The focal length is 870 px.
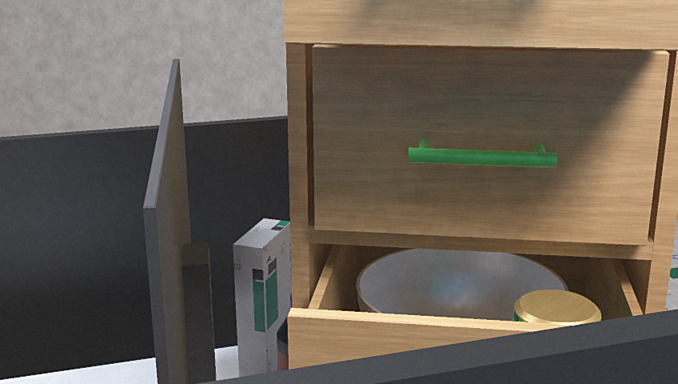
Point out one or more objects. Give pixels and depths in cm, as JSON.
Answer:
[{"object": "box", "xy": [261, 294], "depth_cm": 111.0}]

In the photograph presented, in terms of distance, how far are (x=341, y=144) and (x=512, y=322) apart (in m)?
0.193

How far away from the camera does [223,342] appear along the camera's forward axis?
1475mm

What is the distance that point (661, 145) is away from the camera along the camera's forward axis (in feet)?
2.195

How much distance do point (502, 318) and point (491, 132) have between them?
0.889 ft

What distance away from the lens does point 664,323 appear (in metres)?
0.378

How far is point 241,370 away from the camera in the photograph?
1158mm

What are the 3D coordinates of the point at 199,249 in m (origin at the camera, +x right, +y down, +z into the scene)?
(-0.138, 0.056, 0.859)

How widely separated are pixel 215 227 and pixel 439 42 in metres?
0.916

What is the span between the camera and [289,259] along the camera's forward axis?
1.185 meters

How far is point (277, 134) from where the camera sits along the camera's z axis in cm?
138.8

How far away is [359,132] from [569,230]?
180 millimetres

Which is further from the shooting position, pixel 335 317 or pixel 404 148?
pixel 404 148

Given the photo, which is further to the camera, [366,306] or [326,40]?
[366,306]

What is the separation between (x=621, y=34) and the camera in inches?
20.68

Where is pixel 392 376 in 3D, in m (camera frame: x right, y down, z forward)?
(0.021, 0.072, 0.338)

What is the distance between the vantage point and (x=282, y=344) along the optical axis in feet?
3.351

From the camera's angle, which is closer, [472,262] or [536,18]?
[536,18]
